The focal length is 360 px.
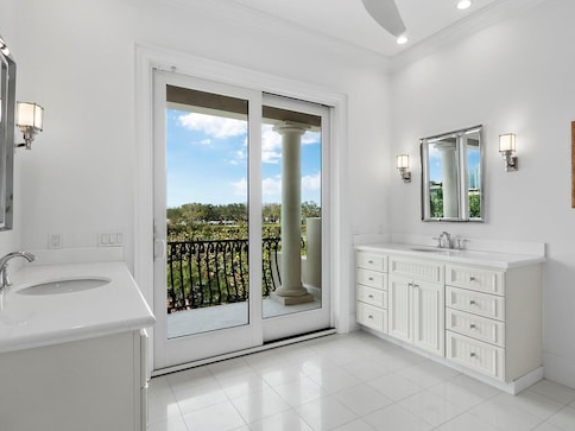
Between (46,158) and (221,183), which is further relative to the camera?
(221,183)

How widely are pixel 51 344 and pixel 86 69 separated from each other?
2155 mm

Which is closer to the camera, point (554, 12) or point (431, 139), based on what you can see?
point (554, 12)

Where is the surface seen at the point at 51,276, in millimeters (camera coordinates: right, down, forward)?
(-1283, 328, 2048)

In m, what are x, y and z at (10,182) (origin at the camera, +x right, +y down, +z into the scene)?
(-1.46, -0.18, 1.98)

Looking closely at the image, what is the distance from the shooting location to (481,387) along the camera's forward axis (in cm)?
255

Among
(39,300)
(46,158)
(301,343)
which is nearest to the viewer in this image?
(39,300)

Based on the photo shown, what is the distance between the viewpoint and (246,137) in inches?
130

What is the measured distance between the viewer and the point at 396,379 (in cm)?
271

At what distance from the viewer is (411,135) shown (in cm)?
379

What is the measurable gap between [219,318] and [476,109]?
2986 mm

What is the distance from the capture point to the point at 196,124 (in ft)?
10.1

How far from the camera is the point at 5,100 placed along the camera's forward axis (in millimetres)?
1931

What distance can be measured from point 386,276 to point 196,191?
1920 mm

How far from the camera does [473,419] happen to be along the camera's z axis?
7.08 feet

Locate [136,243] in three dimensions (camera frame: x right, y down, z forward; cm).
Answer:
(-111, 21, 271)

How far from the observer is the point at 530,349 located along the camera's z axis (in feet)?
8.46

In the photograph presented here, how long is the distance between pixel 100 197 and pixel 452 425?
2719mm

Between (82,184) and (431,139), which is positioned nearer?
(82,184)

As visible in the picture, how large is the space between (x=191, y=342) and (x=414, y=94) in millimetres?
3294

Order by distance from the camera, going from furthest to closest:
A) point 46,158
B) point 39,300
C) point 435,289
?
1. point 435,289
2. point 46,158
3. point 39,300

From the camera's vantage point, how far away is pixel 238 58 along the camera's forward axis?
3138 millimetres

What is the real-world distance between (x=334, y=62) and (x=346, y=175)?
1.19 metres
